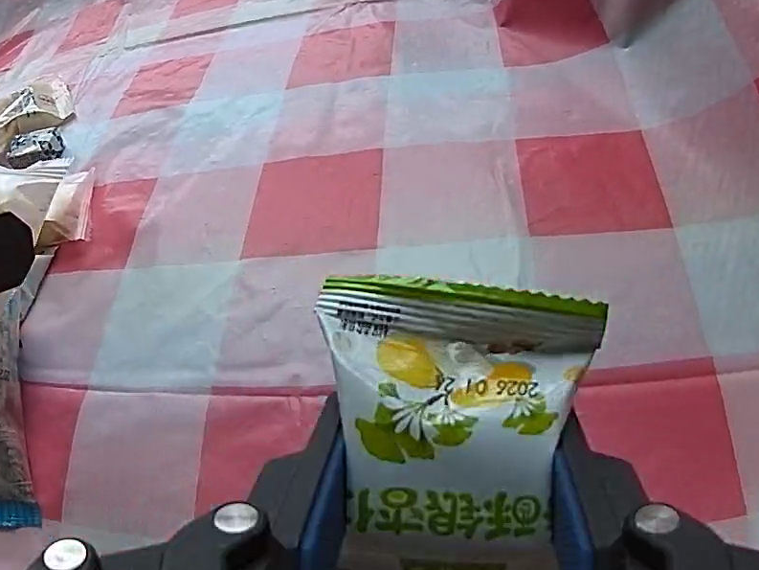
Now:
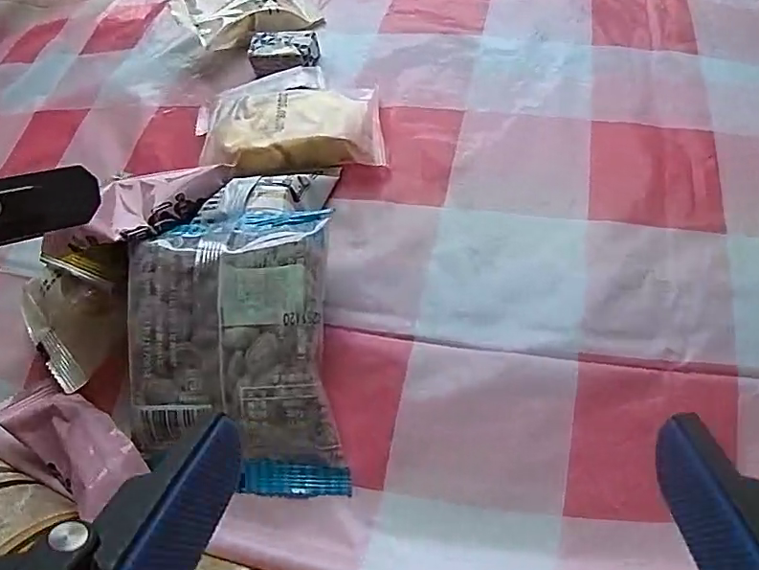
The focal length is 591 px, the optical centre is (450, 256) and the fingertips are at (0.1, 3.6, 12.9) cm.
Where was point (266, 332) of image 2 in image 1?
out of view
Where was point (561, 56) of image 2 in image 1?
[254, 107]
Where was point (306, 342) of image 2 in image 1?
out of view
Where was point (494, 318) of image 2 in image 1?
[149, 363]
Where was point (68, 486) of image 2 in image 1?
out of view
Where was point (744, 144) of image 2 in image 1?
[417, 154]
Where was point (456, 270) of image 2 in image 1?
[126, 324]
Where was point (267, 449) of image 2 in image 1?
out of view
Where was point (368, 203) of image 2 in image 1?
[71, 275]
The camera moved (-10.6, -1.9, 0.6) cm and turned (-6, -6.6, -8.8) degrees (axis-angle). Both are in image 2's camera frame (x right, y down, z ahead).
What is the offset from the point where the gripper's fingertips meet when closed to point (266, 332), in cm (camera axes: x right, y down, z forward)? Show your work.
In image 1: out of view, so can't triangulate
Depth ≈ 18.1 cm
Right of the camera ≈ -5.9 cm
Down from the camera ≈ 2.4 cm
From the fingertips = (right, down, depth) − fingertips = (-5.9, 2.4, 18.1) − (0.1, 3.6, 12.9) = (-6.0, -1.2, 5.2) cm
Between the fingers? no
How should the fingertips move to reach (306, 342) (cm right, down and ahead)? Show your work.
In image 1: out of view, so can't triangulate
Depth ≈ 18.0 cm
Right of the camera = (x − centre x) × depth ÷ focal length = (306 − 450) × 18.0 ÷ 591 = -4.4 cm
Down from the camera = (y − centre y) × depth ÷ focal length = (342 − 256) × 18.0 ÷ 591 = 2.6 cm
From the fingertips = (right, down, depth) − fingertips = (-4.4, 2.6, 18.0) − (0.1, 3.6, 12.9) = (-4.5, -1.0, 5.1) cm
Between the fingers? no
